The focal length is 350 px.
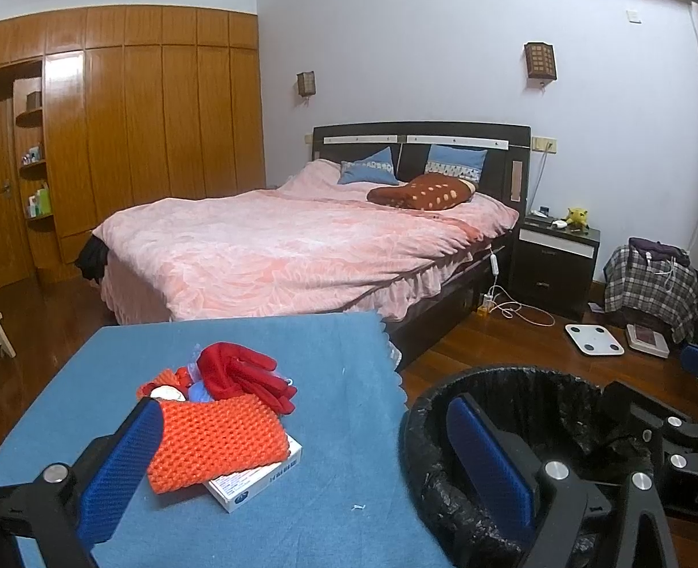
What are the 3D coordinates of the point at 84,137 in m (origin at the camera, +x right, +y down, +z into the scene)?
(-2.190, -1.288, 2.168)

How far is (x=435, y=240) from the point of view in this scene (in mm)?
1345

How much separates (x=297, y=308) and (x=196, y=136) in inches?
115.77

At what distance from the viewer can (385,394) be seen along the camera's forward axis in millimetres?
475

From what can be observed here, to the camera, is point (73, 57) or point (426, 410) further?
point (73, 57)

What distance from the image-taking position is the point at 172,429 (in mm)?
294

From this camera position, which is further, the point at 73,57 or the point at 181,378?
the point at 73,57

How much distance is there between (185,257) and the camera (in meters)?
0.878

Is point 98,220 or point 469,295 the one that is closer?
point 469,295

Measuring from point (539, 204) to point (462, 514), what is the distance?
2.180 metres

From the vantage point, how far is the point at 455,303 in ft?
5.101

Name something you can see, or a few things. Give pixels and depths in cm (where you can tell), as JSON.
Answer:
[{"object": "white box", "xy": [257, 482], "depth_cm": 29.5}, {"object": "blue-clothed table", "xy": [248, 537], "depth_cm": 25.4}, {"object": "pink cover", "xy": [294, 244], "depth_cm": 107.9}, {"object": "orange foam net", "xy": [217, 442]}, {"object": "red glove", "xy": [248, 373], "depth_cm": 38.5}]

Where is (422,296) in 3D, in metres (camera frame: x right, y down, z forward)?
(0.280, 0.046, 1.326)

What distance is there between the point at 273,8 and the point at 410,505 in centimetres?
419.8

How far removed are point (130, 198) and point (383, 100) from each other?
92.44 inches

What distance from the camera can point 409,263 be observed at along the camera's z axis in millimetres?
1217

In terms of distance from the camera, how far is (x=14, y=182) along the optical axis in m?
2.016

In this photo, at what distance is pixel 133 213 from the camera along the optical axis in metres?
1.621
